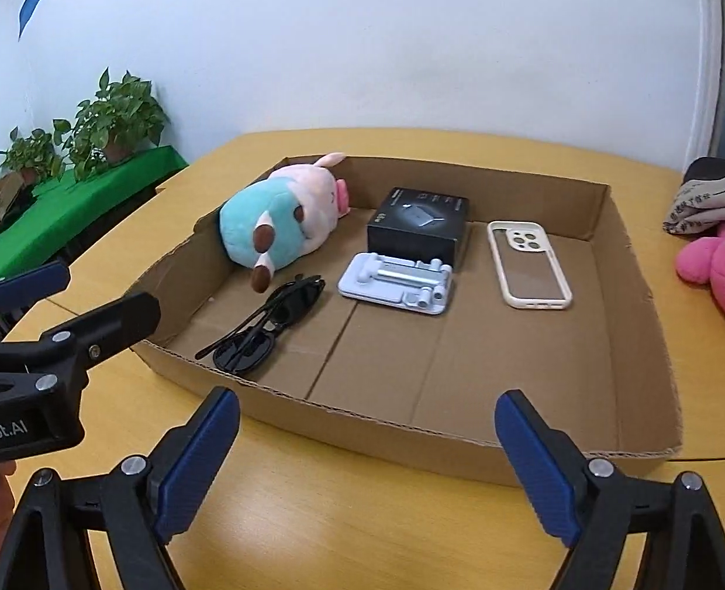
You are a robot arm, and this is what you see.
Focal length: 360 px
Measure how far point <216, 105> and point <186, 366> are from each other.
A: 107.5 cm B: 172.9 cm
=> A: 107.5 cm
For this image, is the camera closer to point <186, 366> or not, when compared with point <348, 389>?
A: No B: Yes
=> B: Yes
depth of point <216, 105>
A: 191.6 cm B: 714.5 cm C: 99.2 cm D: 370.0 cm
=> C: 99.2 cm
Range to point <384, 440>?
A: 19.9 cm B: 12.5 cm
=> A: 19.9 cm
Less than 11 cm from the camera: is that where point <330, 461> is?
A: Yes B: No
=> B: No
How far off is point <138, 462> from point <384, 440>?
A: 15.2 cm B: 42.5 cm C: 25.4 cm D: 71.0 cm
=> A: 15.2 cm
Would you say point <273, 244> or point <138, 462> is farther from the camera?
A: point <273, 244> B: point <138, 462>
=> A: point <273, 244>
